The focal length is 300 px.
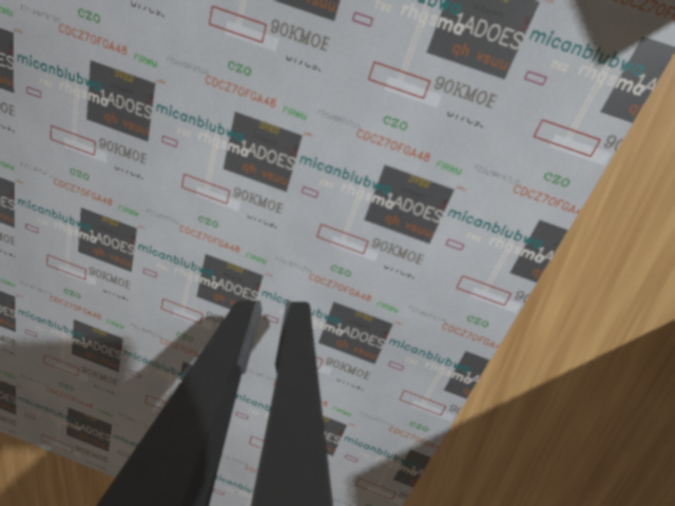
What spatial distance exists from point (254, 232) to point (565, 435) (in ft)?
0.478

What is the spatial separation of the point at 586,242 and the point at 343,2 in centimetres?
10.7

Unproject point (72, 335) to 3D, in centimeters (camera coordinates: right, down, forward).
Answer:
(-12.3, 3.8, 13.8)

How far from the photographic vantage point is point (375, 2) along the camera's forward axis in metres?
0.087

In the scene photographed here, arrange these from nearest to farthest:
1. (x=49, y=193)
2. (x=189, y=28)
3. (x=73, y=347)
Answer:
1. (x=189, y=28)
2. (x=49, y=193)
3. (x=73, y=347)

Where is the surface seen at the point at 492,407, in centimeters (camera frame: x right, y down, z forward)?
(6.2, 6.2, 11.9)

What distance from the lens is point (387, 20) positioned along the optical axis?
0.289ft

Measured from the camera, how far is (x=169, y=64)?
100mm

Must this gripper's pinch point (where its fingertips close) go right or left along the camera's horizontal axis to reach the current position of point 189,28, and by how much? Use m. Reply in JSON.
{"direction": "left", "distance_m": 0.026}

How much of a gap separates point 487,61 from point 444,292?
74mm

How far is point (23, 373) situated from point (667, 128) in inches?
10.90

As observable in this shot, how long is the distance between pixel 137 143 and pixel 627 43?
0.156m

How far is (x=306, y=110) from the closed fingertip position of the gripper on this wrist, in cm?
6.5

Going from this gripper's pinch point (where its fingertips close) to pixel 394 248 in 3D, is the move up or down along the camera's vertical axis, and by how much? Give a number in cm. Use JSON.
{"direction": "up", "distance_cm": 1.9}

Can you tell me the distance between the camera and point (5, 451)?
0.168 meters

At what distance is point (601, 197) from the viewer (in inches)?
3.69

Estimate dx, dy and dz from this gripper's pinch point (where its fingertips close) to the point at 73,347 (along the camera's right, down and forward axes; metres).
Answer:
(-0.103, 0.027, 0.040)

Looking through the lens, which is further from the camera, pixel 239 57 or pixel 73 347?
pixel 73 347

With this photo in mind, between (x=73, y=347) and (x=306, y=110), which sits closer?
(x=306, y=110)

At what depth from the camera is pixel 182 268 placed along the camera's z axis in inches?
4.74

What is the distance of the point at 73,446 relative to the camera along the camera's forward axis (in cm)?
15.9

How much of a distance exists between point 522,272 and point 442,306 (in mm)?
29

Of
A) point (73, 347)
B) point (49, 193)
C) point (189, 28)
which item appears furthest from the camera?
point (73, 347)

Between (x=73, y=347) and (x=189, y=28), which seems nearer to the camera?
(x=189, y=28)

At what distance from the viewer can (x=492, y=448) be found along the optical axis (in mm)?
125

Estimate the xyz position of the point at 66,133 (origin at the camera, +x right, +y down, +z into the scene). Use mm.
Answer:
(-101, -45, 111)

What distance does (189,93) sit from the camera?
3.99 inches
